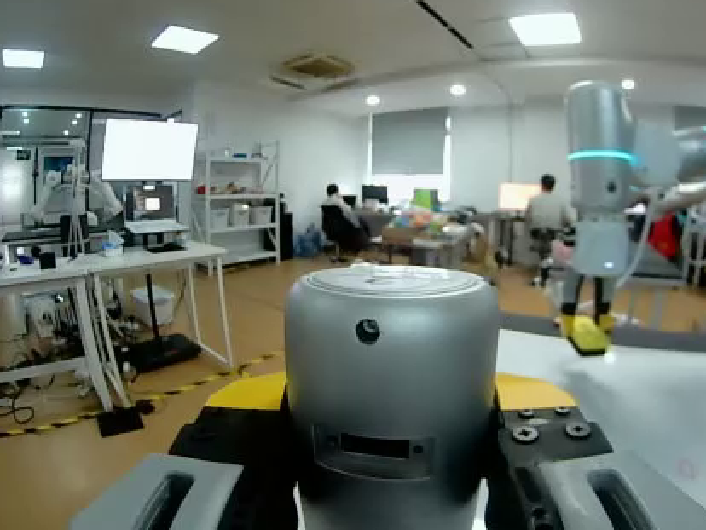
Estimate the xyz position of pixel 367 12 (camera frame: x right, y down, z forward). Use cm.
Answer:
(6.6, -214.7, 255.2)

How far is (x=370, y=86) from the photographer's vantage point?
171.55 inches

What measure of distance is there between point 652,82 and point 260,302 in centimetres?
505.2

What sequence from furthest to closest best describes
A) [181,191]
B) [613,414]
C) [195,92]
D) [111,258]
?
1. [181,191]
2. [195,92]
3. [111,258]
4. [613,414]

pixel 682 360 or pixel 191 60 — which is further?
pixel 191 60

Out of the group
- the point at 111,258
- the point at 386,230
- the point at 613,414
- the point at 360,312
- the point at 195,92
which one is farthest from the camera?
the point at 195,92

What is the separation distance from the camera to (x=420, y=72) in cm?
391.7

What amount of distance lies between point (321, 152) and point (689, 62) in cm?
532.7

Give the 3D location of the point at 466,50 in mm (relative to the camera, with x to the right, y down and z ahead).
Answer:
(1164, -2269, 3203)

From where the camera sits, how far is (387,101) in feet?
16.246

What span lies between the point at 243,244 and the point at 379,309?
16.747 ft

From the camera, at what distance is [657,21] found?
166.5 cm

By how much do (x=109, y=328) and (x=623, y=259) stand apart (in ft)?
9.616

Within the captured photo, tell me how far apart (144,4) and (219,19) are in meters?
0.750

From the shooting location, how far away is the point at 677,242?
111.79 inches

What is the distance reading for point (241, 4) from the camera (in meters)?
2.322

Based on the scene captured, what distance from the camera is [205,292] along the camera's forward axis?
3.570 m

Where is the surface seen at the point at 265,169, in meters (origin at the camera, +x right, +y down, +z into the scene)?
(-1.310, -1.363, 5.066)

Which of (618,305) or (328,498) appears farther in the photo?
(618,305)

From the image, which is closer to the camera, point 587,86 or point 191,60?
point 587,86

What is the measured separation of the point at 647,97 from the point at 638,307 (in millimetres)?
3015

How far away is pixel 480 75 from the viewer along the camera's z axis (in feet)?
12.101

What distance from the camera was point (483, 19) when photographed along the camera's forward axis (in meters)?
2.479
